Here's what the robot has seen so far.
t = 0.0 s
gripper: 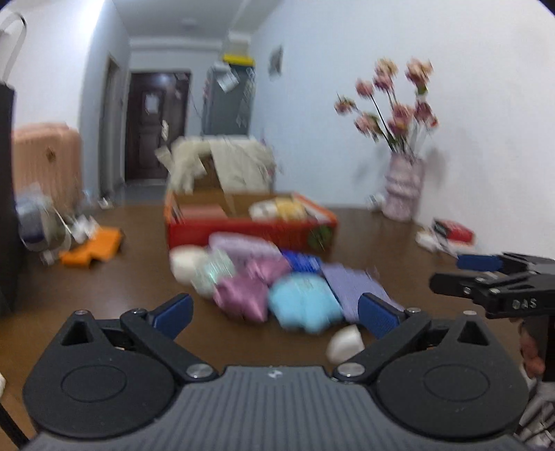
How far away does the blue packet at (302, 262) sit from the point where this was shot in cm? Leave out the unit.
41.3

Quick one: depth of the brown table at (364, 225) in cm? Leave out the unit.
74.3

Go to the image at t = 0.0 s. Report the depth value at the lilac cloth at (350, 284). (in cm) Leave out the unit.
35.2

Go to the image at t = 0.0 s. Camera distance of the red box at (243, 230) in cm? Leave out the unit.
44.4

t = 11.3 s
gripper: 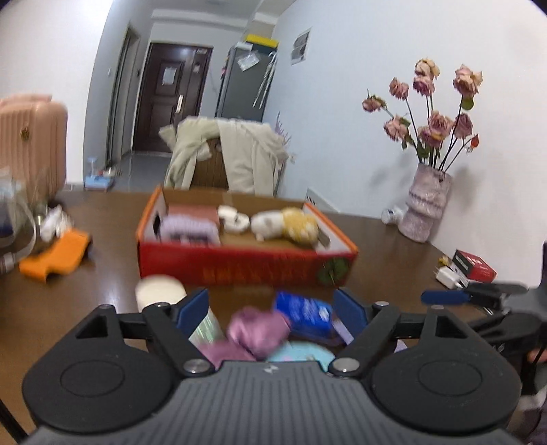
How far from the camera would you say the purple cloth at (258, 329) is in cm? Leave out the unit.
23.5

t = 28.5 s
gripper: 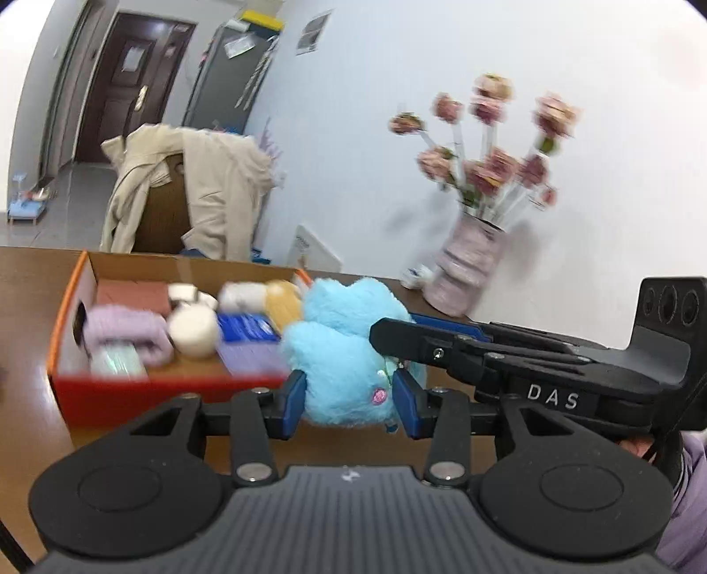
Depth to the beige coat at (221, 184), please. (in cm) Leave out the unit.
96.3

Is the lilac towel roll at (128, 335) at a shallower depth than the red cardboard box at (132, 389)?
no

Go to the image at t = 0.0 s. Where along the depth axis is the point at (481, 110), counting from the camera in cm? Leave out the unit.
54.8

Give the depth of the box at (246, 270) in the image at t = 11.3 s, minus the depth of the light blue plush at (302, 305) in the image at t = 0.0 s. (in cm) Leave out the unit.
5.1

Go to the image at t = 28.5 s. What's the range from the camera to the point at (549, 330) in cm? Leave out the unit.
64.8

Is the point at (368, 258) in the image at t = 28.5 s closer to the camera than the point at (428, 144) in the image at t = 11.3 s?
no

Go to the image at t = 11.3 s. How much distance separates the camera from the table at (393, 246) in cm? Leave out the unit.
64.6

